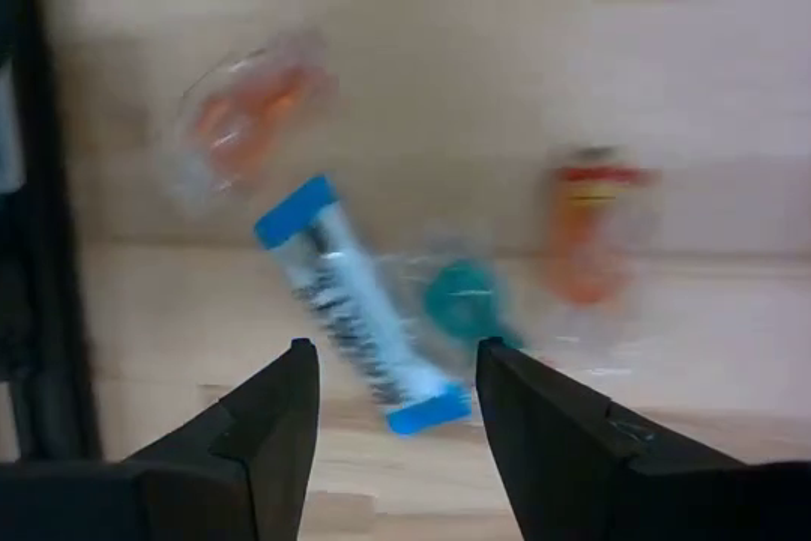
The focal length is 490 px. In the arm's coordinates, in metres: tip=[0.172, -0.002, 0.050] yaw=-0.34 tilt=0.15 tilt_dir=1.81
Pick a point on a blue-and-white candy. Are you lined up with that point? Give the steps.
Blue-and-white candy: at (352, 313)
Spot straight below the gripper: (399, 291)
Offset right in the image ≈ -0.016 m
Offset up in the image ≈ -0.005 m
Image right, in the arm's axes = (cos(yaw), sin(yaw)) = (cos(-0.34), sin(-0.34)) = (0.943, -0.333)
Image up, in the arm's axes = (-sin(yaw), cos(yaw)) = (0.333, 0.943)
Move = offset right * image right + offset up * image up = -0.016 * (0.943, -0.333) + (-0.005) * (0.333, 0.943) = (-0.017, 0.001) m
Target = tip + move = (0.172, -0.002) + (-0.017, 0.001) = (0.155, -0.001) m
Distance to move = sqrt((-0.017)^2 + 0.001^2) = 0.017 m
Lined up (within 0.02 m)? 0.017 < 0.02, so yes
